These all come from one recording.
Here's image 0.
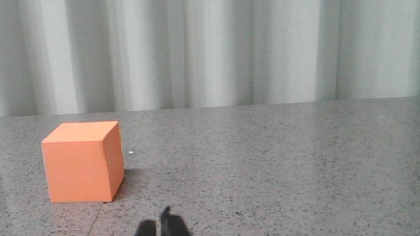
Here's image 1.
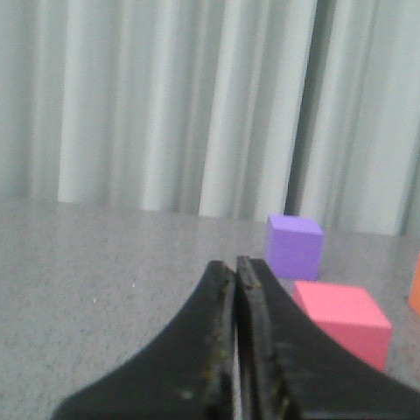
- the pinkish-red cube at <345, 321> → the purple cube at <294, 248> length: 21 centimeters
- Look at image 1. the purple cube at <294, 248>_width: 7 centimeters
